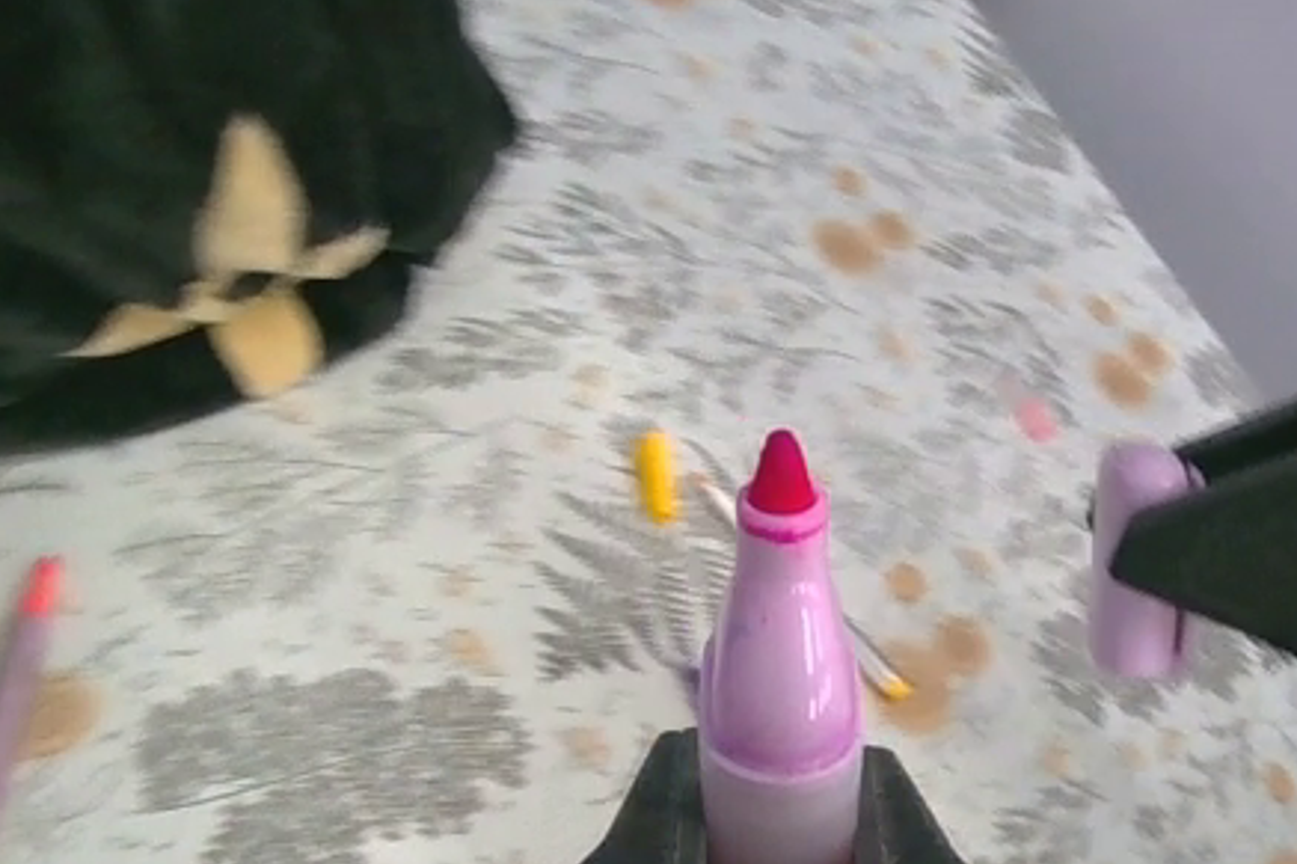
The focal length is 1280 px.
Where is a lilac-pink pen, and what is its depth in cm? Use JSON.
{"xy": [776, 705], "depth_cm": 10.5}
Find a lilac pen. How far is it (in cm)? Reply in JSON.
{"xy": [34, 624], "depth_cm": 41.8}
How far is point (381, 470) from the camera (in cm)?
50.8
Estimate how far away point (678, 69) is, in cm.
70.9
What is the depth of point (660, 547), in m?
0.55
